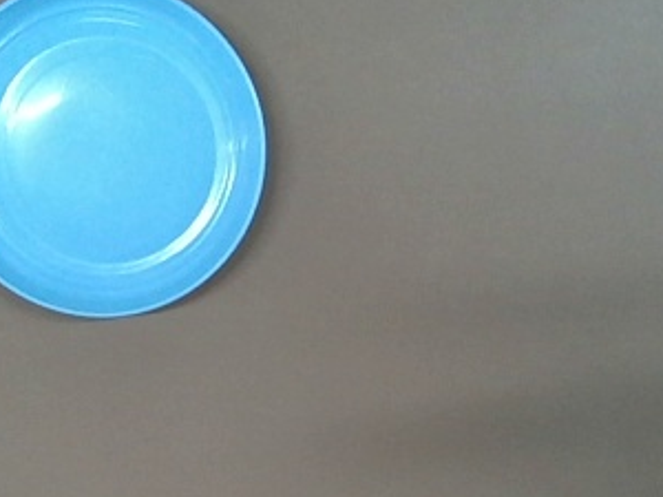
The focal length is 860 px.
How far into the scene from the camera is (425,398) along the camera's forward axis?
57.2 cm

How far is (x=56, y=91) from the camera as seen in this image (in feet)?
1.70

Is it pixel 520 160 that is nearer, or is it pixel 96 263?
pixel 96 263

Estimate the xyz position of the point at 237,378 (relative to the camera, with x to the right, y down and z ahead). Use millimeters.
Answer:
(-62, 86, 555)

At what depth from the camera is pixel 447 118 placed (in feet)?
1.82

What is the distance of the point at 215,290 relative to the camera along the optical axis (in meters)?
0.55

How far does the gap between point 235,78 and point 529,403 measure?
0.28 m

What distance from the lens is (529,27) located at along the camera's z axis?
556 mm

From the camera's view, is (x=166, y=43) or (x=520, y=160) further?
(x=520, y=160)

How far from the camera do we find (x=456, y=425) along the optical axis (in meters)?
0.58

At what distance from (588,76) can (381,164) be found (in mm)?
138

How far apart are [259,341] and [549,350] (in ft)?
0.62

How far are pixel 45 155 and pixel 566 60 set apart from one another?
0.33 metres

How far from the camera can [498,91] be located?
558 millimetres

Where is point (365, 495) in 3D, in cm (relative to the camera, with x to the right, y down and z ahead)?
(2.3, 16.8, 57.4)

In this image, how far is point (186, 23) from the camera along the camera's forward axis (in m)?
0.51

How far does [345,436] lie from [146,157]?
223 millimetres

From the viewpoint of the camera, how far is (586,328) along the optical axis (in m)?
0.58

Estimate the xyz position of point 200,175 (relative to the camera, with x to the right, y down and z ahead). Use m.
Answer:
(-0.082, -0.045, 0.534)

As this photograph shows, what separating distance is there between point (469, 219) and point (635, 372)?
154mm

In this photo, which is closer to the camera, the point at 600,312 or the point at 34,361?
the point at 34,361
